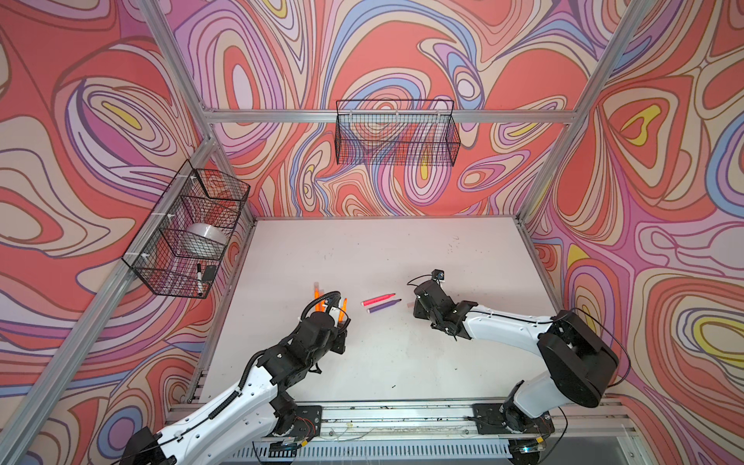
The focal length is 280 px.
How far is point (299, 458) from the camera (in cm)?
69.9
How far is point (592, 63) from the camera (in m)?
0.832
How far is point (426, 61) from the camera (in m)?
0.840
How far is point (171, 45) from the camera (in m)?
0.756
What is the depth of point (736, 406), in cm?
53.1
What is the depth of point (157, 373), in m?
0.727
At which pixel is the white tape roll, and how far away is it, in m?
(207, 234), 0.747 m
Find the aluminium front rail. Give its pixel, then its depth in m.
(420, 419), 0.759 m
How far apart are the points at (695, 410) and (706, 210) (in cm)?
41.7
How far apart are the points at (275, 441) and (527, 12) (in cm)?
129.7
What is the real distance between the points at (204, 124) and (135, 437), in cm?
85.8
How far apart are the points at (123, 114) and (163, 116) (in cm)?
14.1
